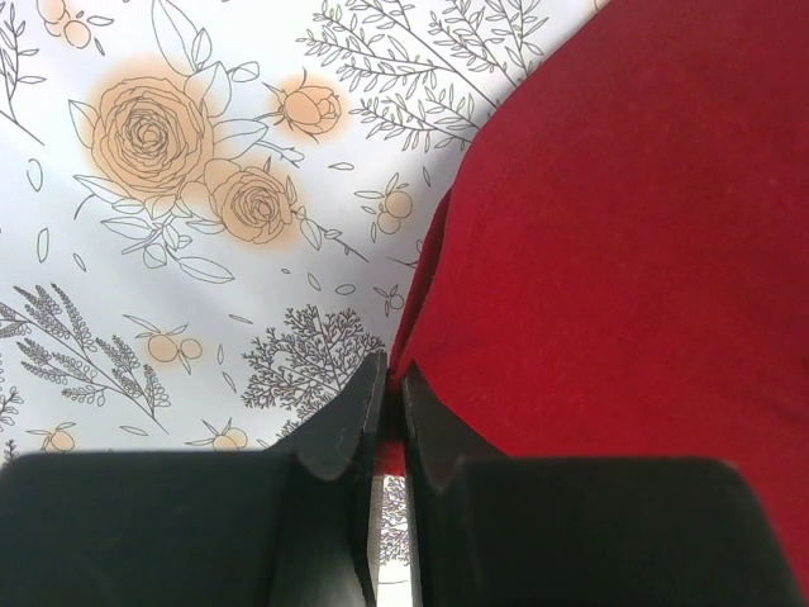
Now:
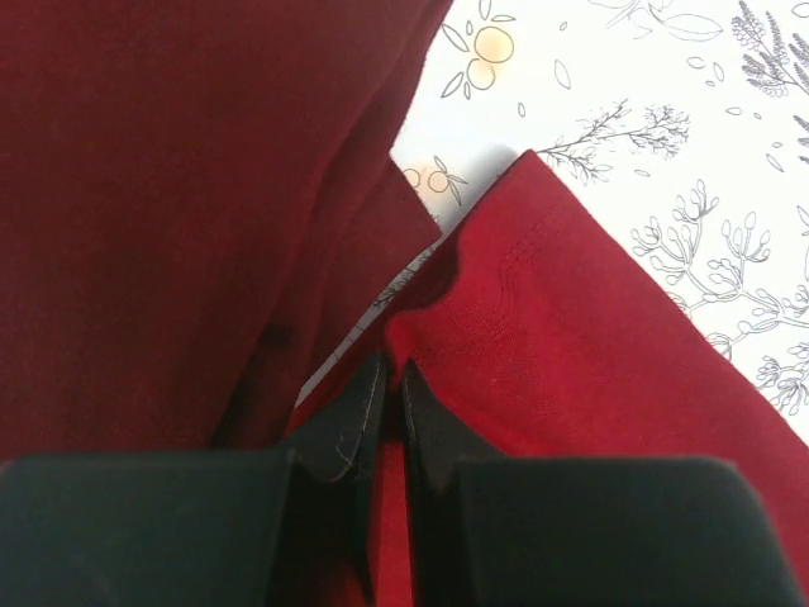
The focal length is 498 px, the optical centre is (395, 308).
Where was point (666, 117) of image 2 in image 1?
out of view
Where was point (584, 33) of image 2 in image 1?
out of view
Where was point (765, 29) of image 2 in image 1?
out of view
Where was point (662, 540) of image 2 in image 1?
on the gripper
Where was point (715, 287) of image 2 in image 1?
out of view
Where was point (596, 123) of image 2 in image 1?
out of view
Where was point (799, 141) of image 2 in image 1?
out of view
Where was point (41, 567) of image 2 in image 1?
on the gripper
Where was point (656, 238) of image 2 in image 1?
out of view
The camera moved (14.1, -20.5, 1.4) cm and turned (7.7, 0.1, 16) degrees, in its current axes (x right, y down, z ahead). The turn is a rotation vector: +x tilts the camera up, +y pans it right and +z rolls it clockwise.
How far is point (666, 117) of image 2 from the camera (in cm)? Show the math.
Match in image 1: out of view, so can't triangulate
Depth ≈ 16.5 cm
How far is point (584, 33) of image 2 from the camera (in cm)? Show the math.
Match in image 1: out of view, so can't triangulate
Depth ≈ 15.9 cm
